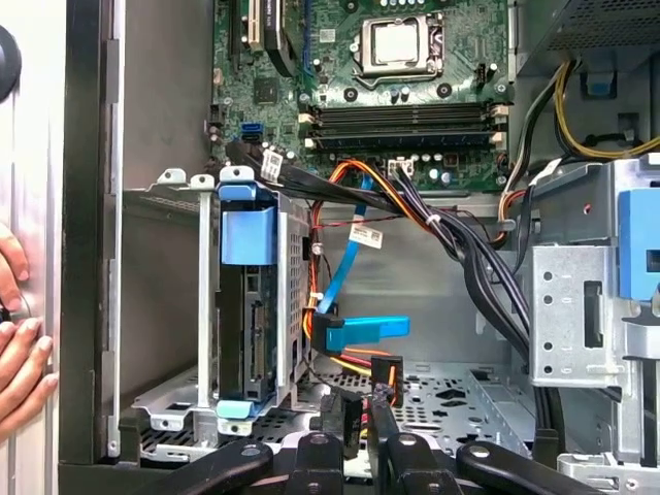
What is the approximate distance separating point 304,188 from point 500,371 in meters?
0.21

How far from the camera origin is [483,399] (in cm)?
26.5

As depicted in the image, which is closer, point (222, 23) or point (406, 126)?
point (406, 126)

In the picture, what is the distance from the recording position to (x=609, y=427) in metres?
0.18

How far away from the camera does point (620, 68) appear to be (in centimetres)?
31.1

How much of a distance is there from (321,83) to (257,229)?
7.53 inches

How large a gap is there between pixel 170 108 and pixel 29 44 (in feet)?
0.77

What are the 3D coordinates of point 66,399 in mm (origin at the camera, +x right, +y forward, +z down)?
(-124, 191, 69)

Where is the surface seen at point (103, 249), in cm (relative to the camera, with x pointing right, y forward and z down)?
(-10.8, 19.5, -0.2)

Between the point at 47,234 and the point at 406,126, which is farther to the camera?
the point at 47,234

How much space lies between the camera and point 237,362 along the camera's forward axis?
0.20m

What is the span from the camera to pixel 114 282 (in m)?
0.20

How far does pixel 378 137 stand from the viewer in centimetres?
30.0

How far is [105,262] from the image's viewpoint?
195mm

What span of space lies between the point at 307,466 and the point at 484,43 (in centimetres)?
33.7

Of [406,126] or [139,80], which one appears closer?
[139,80]

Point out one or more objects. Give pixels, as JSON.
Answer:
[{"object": "blue cable connector", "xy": [366, 332]}]

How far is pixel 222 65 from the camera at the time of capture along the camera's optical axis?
1.141 feet
